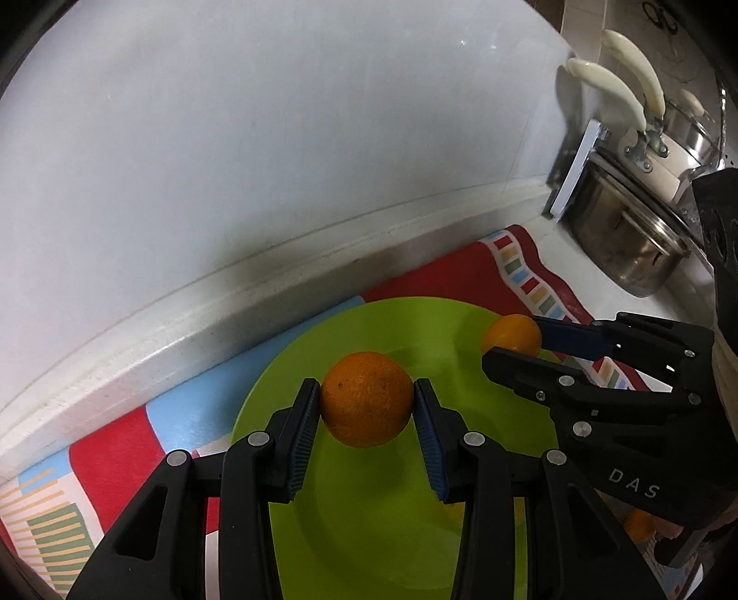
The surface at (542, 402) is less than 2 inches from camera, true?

no

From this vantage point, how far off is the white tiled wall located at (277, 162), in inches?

4 inches

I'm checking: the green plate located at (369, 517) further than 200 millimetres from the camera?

no

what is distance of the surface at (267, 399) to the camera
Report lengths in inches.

5 inches

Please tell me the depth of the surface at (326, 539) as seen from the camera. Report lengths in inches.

4 inches

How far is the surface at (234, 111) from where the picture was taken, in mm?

82 millimetres

